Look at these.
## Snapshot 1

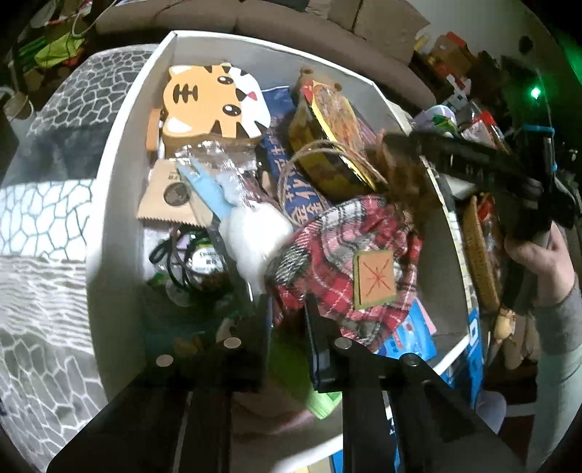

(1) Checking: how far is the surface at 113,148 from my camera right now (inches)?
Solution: Looking through the camera, the surface at 113,148 is about 3.6 inches away.
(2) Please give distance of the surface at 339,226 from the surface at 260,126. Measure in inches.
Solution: The straight-line distance between the surface at 339,226 and the surface at 260,126 is 5.2 inches.
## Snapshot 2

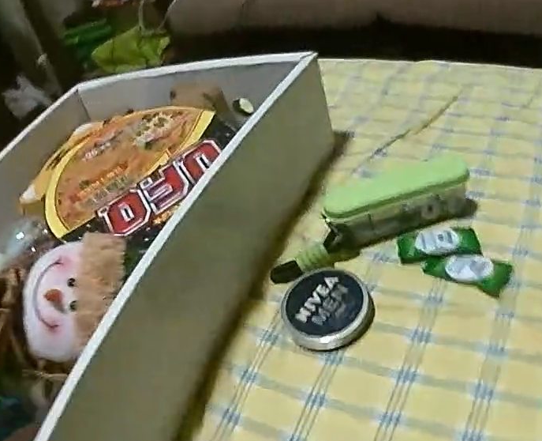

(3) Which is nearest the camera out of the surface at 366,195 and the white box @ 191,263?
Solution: The nearer to the camera, of the surface at 366,195 and the white box @ 191,263, is the white box @ 191,263.
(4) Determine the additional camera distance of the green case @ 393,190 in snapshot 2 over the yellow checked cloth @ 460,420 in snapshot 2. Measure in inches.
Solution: The front-to-back separation from the yellow checked cloth @ 460,420 in snapshot 2 back to the green case @ 393,190 in snapshot 2 is 3.8 inches.
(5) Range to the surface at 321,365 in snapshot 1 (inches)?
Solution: Seen from the camera, the surface at 321,365 in snapshot 1 lies at a depth of 2.7 inches.
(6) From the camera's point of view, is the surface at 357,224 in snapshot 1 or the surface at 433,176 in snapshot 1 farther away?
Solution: Of the surface at 433,176 in snapshot 1 and the surface at 357,224 in snapshot 1, the one with the larger depth is the surface at 433,176 in snapshot 1.
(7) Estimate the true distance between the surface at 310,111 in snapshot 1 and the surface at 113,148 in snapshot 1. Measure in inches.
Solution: The 3D distance between the surface at 310,111 in snapshot 1 and the surface at 113,148 in snapshot 1 comes to 6.1 inches.
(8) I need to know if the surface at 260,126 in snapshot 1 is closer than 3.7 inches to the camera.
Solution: No
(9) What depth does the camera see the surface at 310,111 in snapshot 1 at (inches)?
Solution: The surface at 310,111 in snapshot 1 lies at roughly 6.6 inches from the camera.
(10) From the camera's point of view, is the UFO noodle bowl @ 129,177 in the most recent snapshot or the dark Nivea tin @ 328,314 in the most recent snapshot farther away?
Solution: Out of the dark Nivea tin @ 328,314 in the most recent snapshot and the UFO noodle bowl @ 129,177 in the most recent snapshot, the one further from the camera is the UFO noodle bowl.
